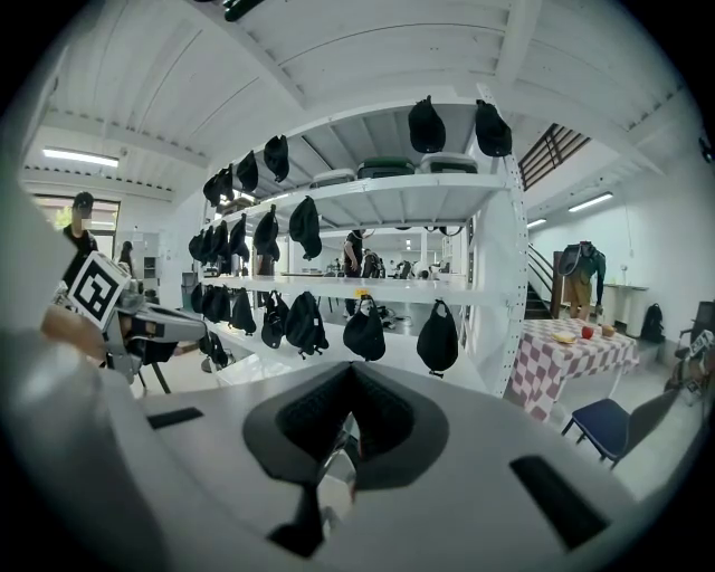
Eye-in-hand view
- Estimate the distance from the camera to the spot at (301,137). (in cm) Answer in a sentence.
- From the viewpoint of this photo, the spot at (301,137) is 74.6 cm away.
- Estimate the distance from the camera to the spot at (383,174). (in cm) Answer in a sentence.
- From the viewpoint of this photo, the spot at (383,174) is 74.0 cm away.
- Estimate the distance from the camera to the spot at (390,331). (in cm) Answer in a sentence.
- From the viewpoint of this photo, the spot at (390,331) is 217.1 cm away.
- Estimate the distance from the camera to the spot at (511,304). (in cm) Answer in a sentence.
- From the viewpoint of this photo, the spot at (511,304) is 46.1 cm away.
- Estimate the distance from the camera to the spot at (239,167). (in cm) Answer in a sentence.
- From the viewpoint of this photo, the spot at (239,167) is 75.0 cm away.
